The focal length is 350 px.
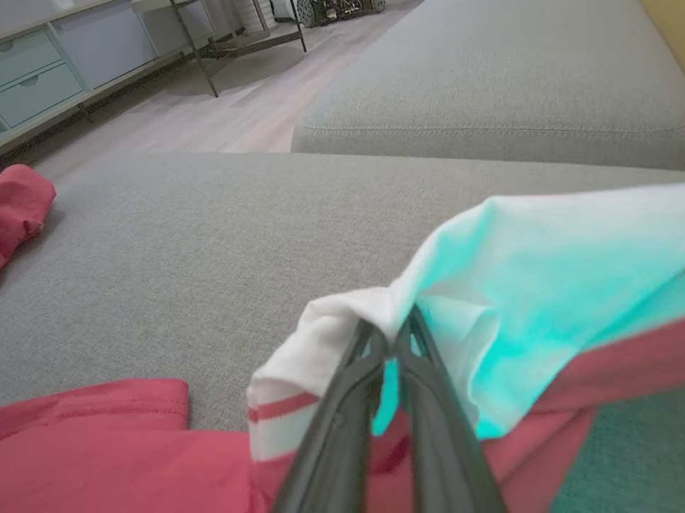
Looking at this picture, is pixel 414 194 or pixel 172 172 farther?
pixel 172 172

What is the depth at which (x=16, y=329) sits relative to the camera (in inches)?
10.33

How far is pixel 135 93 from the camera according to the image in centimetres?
246.9

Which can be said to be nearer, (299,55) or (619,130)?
(619,130)

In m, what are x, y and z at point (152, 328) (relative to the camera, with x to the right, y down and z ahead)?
(-0.113, 0.044, 0.222)

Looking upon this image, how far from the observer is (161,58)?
7.636 feet

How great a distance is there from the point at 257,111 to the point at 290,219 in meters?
1.580

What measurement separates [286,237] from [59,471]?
0.169m

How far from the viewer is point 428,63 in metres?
0.532

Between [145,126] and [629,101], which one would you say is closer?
[629,101]

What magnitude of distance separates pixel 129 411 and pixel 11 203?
0.294 metres

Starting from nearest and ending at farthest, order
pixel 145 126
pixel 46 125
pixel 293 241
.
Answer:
pixel 293 241 < pixel 145 126 < pixel 46 125

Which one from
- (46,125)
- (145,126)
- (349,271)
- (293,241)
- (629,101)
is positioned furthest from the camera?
(46,125)

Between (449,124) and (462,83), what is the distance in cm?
7.3

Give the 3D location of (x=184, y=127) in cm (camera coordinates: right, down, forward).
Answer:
(-71.5, -58.8, 174.4)

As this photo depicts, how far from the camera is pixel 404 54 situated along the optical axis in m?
0.588

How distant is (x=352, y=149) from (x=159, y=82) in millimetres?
2586

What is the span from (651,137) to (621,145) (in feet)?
0.101

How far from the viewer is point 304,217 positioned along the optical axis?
273mm

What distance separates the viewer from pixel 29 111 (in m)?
1.784

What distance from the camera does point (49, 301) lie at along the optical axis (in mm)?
275

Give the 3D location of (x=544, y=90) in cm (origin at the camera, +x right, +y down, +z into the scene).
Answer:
(24.4, -20.3, 41.3)

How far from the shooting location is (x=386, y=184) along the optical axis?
289 mm
